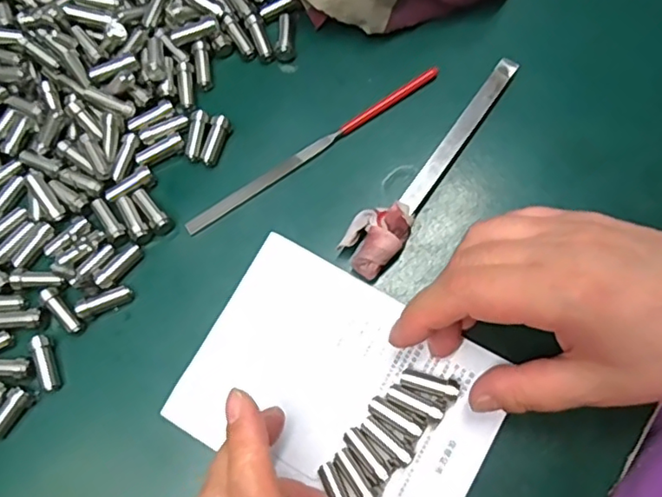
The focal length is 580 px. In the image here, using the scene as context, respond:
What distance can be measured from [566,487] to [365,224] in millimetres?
149

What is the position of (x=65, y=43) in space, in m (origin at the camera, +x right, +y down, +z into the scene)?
(-0.145, -0.112, 0.318)

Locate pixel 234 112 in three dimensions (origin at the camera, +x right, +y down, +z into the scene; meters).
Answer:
(-0.053, -0.075, 0.323)

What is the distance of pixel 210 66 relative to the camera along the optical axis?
328 millimetres

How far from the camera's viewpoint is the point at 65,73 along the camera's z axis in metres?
0.320

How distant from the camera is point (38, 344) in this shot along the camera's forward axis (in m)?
0.283

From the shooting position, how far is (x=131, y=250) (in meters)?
0.297

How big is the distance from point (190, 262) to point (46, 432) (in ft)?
0.351

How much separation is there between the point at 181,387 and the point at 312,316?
7.1cm

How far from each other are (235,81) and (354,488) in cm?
22.2

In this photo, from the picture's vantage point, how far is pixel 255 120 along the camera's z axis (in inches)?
12.64

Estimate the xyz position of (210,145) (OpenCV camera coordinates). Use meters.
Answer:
(-0.064, -0.054, 0.307)

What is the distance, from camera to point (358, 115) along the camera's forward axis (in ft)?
1.030

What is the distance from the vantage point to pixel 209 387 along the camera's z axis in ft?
0.912

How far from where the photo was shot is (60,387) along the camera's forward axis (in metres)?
0.286

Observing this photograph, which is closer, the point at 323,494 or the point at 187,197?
the point at 323,494

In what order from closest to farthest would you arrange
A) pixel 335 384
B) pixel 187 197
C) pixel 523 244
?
pixel 523 244
pixel 335 384
pixel 187 197

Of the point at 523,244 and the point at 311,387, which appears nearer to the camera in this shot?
the point at 523,244

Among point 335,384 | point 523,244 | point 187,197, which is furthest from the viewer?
point 187,197

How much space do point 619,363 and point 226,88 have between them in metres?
0.240

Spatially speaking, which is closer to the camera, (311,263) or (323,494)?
(323,494)

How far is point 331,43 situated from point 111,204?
150 mm

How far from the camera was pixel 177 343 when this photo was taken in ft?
0.963
